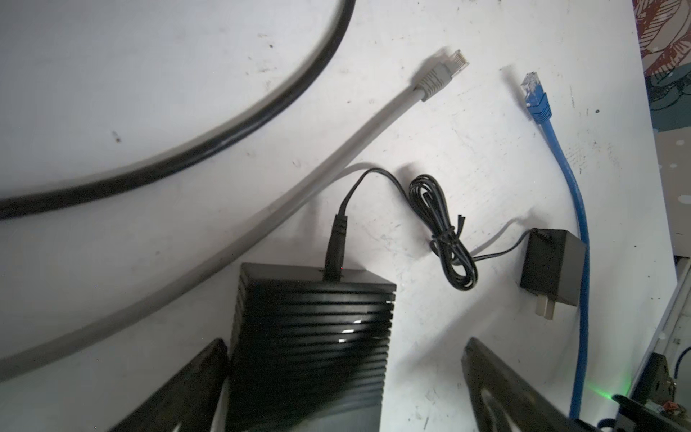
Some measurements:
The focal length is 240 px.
In this image, the depth of the plug near (555, 255) is roughly 185mm.
To be in line with the plug near (555, 255), the fingertips should slide 163mm to the right.
